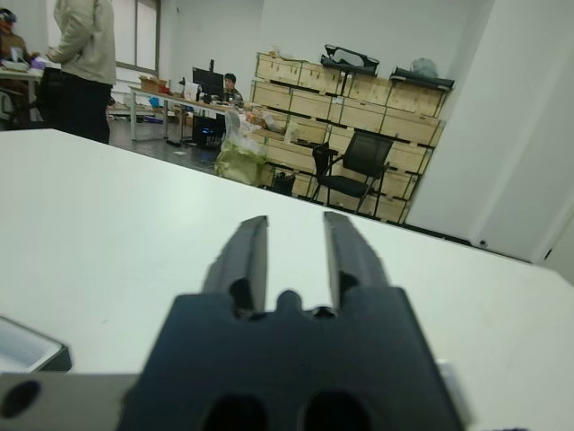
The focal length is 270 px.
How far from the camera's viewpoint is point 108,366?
0.197 m

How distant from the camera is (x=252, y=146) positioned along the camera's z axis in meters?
2.797

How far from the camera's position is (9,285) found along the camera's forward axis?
0.242 meters

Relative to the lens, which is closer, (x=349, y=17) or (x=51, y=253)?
(x=51, y=253)

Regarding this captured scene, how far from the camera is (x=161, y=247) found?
35.2 cm

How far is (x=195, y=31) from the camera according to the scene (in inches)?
154.82

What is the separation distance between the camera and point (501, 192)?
2.507 metres

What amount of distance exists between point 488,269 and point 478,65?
8.439 feet

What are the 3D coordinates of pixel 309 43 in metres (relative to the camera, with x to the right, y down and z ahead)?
(0.157, -2.175, 3.090)

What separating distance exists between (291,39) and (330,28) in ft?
1.520

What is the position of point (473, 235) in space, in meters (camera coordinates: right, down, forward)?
(1.800, 0.053, 2.705)

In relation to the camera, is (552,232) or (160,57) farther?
(160,57)

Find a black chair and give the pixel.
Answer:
[345, 176]

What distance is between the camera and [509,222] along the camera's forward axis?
256.3 centimetres

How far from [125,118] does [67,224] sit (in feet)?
17.221

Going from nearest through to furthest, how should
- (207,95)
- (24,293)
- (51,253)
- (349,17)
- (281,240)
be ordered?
(24,293) → (51,253) → (281,240) → (349,17) → (207,95)

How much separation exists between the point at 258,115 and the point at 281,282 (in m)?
3.169

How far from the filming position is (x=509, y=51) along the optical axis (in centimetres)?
214.4
